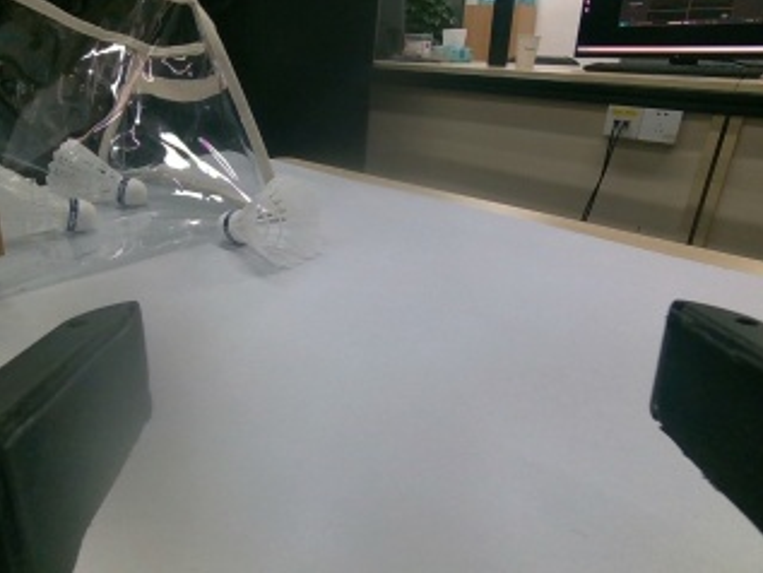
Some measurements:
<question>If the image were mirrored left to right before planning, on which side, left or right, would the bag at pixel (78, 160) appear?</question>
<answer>Right.</answer>
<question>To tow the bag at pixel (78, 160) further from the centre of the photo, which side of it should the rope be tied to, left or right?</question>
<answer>Left.</answer>
